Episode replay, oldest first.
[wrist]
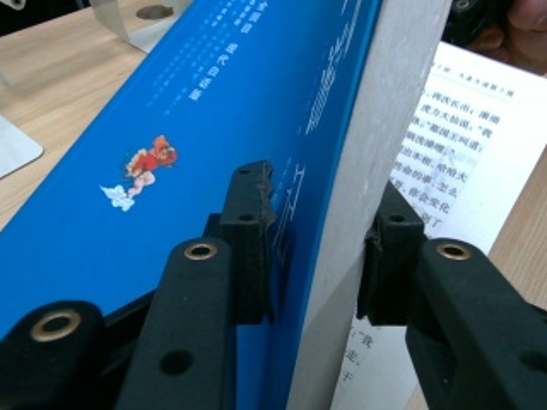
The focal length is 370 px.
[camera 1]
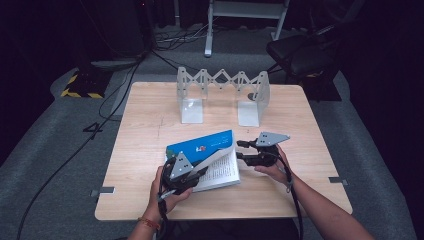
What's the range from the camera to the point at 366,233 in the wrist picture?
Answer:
The depth is 3.2 inches.
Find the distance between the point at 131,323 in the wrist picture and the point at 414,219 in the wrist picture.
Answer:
Approximately 2.4 inches.
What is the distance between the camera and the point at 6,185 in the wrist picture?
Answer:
I'd estimate 10.3 inches.
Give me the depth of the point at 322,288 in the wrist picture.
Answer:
Around 3.0 inches.
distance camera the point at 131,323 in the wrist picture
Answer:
Roughly 2.8 inches.
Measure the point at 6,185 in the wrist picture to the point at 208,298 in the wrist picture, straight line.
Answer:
About 10.6 inches apart.
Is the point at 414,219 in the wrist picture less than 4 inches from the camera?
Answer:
yes
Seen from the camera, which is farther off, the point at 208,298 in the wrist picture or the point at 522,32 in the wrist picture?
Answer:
The point at 522,32 in the wrist picture sits farther back.
